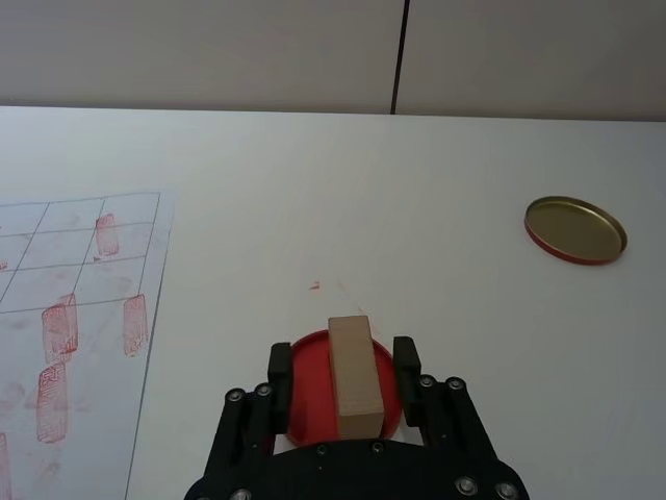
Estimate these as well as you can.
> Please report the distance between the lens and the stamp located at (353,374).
16 centimeters.
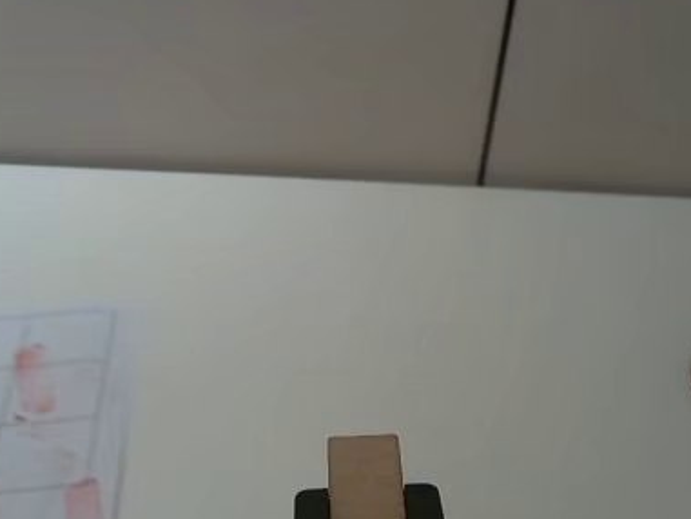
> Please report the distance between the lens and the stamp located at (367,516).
16 centimeters.
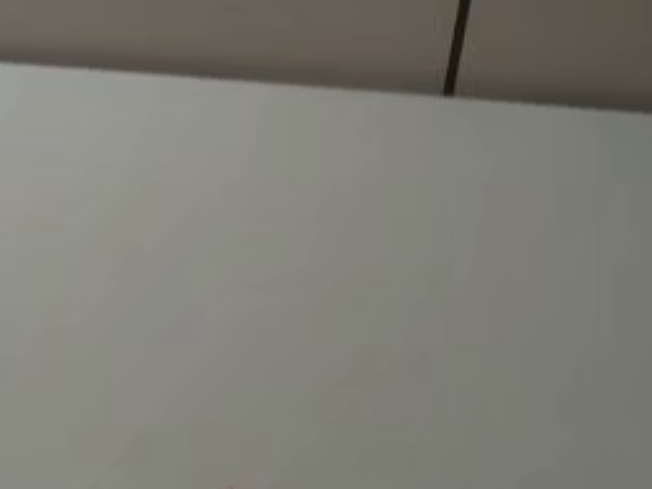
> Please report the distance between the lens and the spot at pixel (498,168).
36 centimeters.
